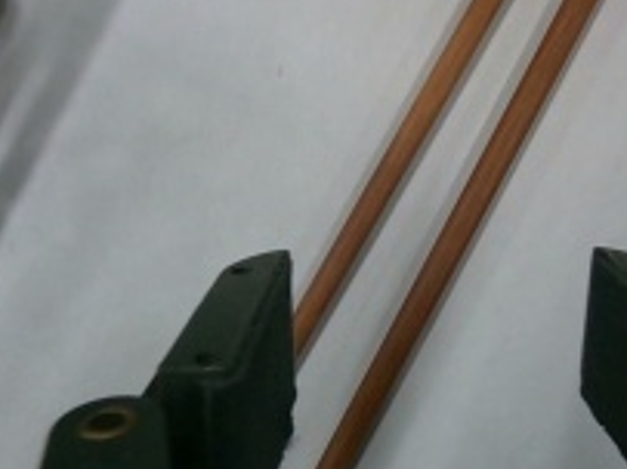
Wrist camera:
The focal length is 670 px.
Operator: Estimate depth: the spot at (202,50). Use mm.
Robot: 170 millimetres
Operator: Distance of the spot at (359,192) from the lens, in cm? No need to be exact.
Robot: 16 centimetres
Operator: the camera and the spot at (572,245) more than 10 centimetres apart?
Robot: yep
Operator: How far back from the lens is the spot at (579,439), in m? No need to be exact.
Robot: 0.14 metres
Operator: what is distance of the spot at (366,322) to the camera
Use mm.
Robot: 153 millimetres
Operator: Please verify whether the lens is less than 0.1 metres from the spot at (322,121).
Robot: nope
